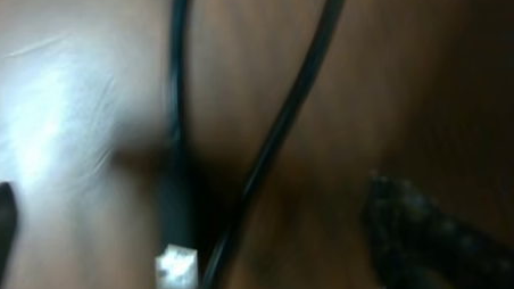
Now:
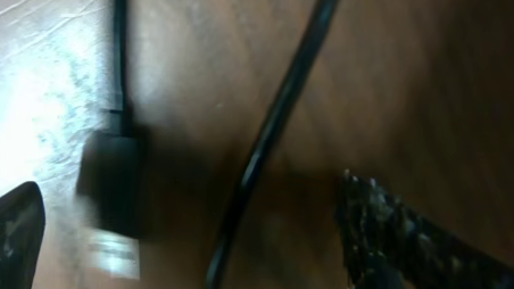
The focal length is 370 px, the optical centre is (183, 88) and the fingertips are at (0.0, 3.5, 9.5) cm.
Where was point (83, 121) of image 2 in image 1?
[106, 140]
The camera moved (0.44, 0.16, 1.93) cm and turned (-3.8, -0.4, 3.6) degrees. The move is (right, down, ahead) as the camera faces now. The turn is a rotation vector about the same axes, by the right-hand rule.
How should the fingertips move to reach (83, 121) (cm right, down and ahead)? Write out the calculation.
In image 1: (106, 140)
Lens distortion: small
Without the rotation = (106, 140) rotated by (3.8, 0.4, -3.6) degrees = (112, 120)
Disparity in x = 112 - 83 = 29 px
Pixels from centre = 112 - 183 = -71 px
Depth = (focal length × move right - pixels from centre × move ahead) / disparity = (370 × 0.44 - (-71) × 1.93) / 29 = (162.8 - (-137.03)) / 29 = 299.83 / 29 = 10.3 cm
Right of the camera = (x - centre x) × depth / focal length = (83 - 183) × 10.3 / 370 = -2.8 cm
Down from the camera = (y - centre y) × depth / focal length = (121 - 88) × 10.3 / 370 = 0.9 cm
Offset = (right, down, depth) - fingertips = (-2.8, 0.9, 10.3) - (0.0, 3.5, 9.5) = (-2.8, -2.6, 0.8) cm
Between the fingers? no
